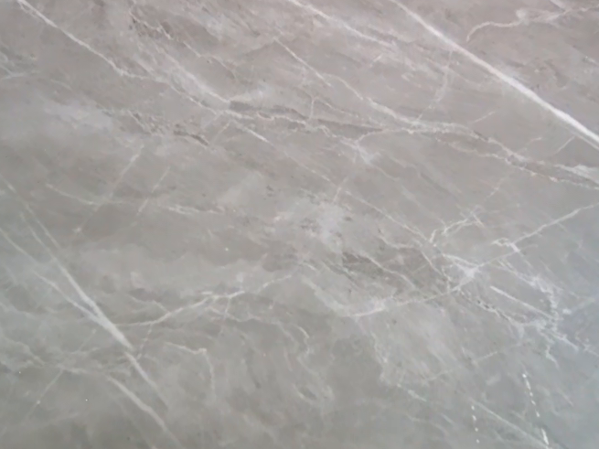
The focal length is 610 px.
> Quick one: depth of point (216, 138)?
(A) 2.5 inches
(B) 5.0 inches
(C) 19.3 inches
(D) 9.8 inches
(D) 9.8 inches
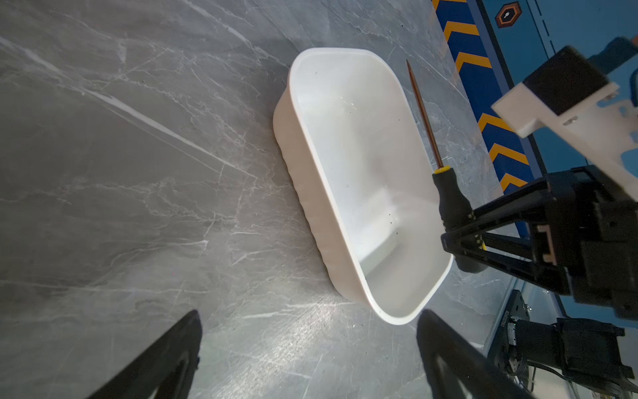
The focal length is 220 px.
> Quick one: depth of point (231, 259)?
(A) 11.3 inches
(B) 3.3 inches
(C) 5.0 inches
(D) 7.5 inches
(D) 7.5 inches
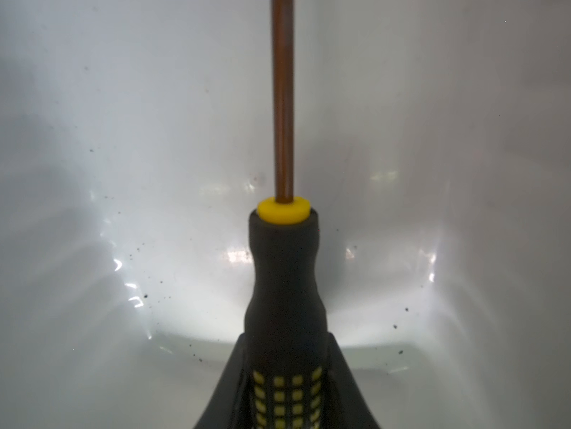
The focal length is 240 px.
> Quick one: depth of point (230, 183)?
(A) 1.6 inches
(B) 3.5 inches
(B) 3.5 inches
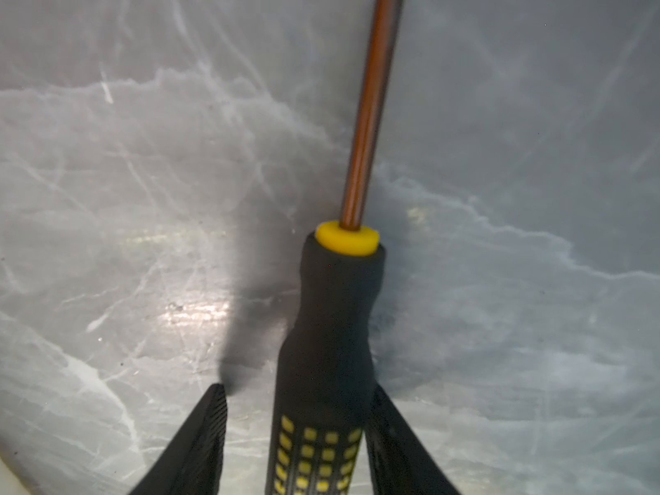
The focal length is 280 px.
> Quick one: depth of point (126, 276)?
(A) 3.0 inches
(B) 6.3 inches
(A) 3.0 inches
